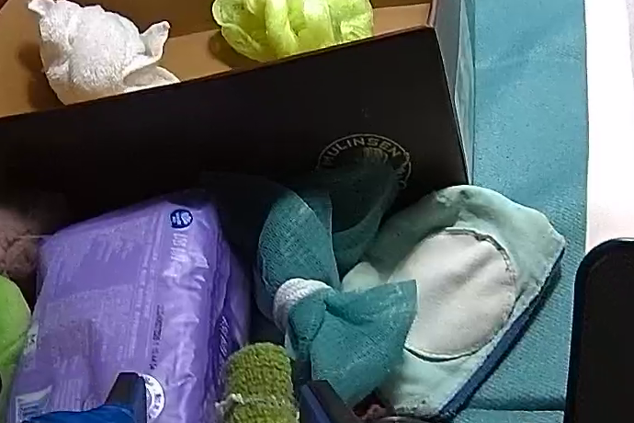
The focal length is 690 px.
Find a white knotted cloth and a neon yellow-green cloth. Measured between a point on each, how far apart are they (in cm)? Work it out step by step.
White knotted cloth: pixel (97, 48), depth ≈ 46.2 cm
Neon yellow-green cloth: pixel (290, 16), depth ≈ 40.7 cm
Gap in the image plane ≈ 12.9 cm
Depth gap = 46.2 - 40.7 = 5.5 cm
Distance = √(gap in the image plane² + depth gap²) = √(12.9² + 5.5²) = 14.0 cm
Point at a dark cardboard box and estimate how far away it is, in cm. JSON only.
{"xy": [212, 154], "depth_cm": 31.7}
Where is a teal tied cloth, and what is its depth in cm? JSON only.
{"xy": [336, 305], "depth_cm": 26.9}
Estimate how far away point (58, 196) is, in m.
0.364
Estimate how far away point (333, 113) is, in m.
0.288
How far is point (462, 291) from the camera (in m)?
0.282
